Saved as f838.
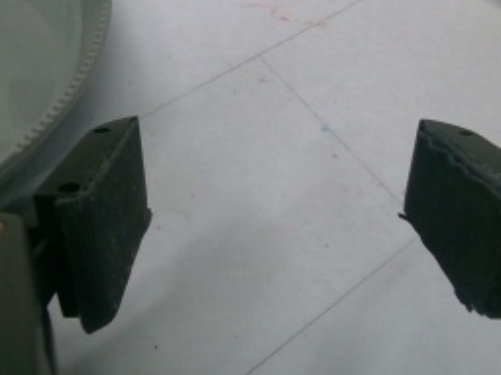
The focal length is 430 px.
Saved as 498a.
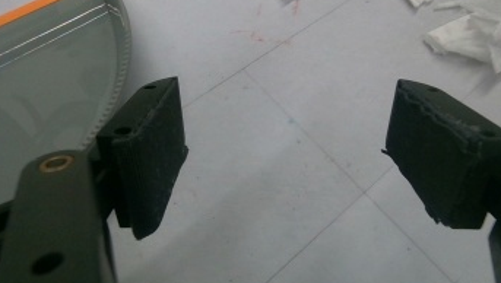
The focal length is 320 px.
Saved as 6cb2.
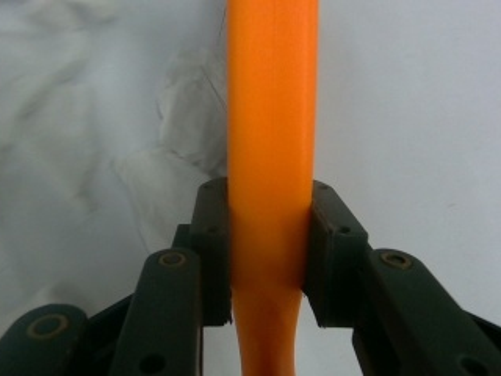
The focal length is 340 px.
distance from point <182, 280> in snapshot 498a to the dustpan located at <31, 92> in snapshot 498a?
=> The segment joining point <182, 280> in snapshot 498a and the dustpan located at <31, 92> in snapshot 498a has a length of 132 millimetres.
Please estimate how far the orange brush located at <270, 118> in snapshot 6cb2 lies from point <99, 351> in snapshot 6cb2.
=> A straight line from the orange brush located at <270, 118> in snapshot 6cb2 to point <99, 351> in snapshot 6cb2 would be 61 millimetres long.
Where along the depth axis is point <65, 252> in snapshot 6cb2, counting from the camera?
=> In camera coordinates, point <65, 252> in snapshot 6cb2 has a depth of 137 millimetres.
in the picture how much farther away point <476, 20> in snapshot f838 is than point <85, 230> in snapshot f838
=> The range offset of point <476, 20> in snapshot f838 beyond point <85, 230> in snapshot f838 is 110 millimetres.
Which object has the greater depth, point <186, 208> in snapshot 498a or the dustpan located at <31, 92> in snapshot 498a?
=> As for point <186, 208> in snapshot 498a and the dustpan located at <31, 92> in snapshot 498a, the farther away is the dustpan located at <31, 92> in snapshot 498a.
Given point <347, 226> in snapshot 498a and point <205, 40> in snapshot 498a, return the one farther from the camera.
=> Measured from the camera, the farther of point <347, 226> in snapshot 498a and point <205, 40> in snapshot 498a is point <205, 40> in snapshot 498a.
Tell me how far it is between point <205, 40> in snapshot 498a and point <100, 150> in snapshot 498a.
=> The real-world distance between point <205, 40> in snapshot 498a and point <100, 150> in snapshot 498a is approximately 131 millimetres.
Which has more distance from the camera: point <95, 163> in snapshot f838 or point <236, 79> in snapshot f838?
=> Of point <236, 79> in snapshot f838 and point <95, 163> in snapshot f838, the one farther from the camera is point <236, 79> in snapshot f838.
